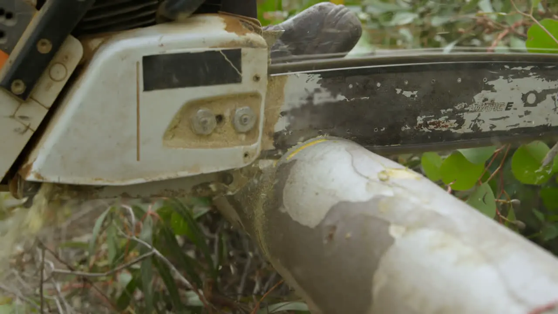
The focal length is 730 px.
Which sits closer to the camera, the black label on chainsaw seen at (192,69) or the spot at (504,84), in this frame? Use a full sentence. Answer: The nearer to the camera, of the black label on chainsaw seen at (192,69) and the spot at (504,84), is the black label on chainsaw seen at (192,69).
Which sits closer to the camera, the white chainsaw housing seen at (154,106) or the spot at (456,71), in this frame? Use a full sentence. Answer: The nearer to the camera, of the white chainsaw housing seen at (154,106) and the spot at (456,71), is the white chainsaw housing seen at (154,106).
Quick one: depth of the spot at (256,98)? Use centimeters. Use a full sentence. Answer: Looking through the camera, the spot at (256,98) is about 59.2cm away.
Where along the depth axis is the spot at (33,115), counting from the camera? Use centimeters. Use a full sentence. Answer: The spot at (33,115) has a depth from the camera of 55.0cm.
